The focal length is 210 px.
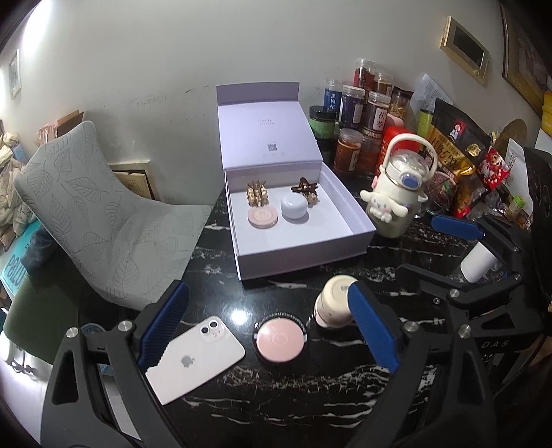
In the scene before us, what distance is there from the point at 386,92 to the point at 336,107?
0.164m

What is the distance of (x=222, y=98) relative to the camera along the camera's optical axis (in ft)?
1.581

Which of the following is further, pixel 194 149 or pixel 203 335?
pixel 194 149

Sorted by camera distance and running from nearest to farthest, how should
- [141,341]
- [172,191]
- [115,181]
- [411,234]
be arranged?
1. [141,341]
2. [411,234]
3. [115,181]
4. [172,191]

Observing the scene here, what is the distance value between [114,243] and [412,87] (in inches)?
45.00

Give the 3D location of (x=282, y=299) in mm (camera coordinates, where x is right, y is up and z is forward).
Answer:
(18, -113, 288)

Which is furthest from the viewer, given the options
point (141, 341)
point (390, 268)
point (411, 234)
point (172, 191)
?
point (172, 191)

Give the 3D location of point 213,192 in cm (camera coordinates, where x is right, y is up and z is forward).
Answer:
(-23.4, 12.0, 85.4)

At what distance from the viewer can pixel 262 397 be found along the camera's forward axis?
0.615 feet

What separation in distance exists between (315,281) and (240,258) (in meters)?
0.122

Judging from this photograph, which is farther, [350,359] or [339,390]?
[350,359]

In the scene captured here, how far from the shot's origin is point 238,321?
0.262 m

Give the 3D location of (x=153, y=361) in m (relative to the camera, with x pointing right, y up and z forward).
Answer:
(-0.047, -0.057, 0.062)

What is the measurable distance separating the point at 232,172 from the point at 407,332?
41.5 cm

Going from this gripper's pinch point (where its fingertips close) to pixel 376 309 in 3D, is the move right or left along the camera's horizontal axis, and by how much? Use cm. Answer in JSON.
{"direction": "right", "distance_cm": 4.9}

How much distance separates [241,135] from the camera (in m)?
0.457

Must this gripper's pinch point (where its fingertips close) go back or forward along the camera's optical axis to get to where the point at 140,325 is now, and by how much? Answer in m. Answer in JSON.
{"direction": "back", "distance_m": 0.063}

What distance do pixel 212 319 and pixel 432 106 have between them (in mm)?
799

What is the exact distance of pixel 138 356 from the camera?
5.6cm

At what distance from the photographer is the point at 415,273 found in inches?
4.44

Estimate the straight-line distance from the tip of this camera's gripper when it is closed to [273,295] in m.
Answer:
0.179

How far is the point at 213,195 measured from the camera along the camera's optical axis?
2.844 ft

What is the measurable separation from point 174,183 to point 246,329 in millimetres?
767

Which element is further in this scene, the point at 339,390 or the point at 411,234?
the point at 411,234

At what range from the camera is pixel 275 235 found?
14.75 inches

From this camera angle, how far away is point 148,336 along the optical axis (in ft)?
0.213

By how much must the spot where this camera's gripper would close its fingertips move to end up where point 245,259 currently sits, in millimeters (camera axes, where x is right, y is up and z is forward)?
(-32, -16, 148)
